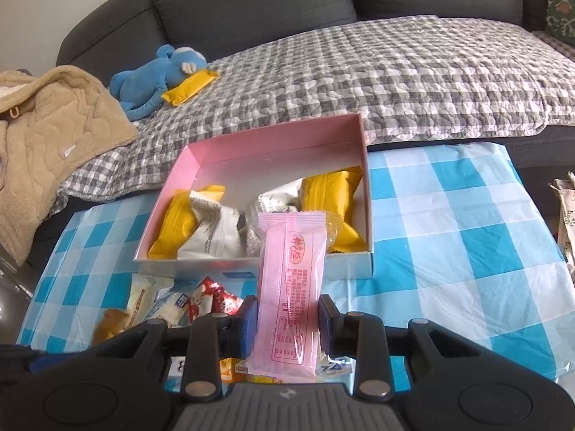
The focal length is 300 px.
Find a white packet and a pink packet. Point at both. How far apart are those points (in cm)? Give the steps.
White packet: pixel (220, 235), depth ~ 27.7 cm
Pink packet: pixel (294, 248), depth ~ 14.7 cm
Gap in the image plane ~ 6.8 cm
Depth gap = 27.7 - 14.7 = 13.0 cm
Total distance = sqrt(gap in the image plane**2 + depth gap**2) = sqrt(6.8**2 + 13.0**2) = 14.7 cm
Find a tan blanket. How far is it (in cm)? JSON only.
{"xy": [59, 129], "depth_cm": 59.0}
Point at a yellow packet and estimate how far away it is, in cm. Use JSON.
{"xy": [200, 79], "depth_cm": 57.9}
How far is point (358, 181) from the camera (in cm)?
29.8
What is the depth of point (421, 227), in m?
0.275
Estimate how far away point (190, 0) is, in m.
0.644
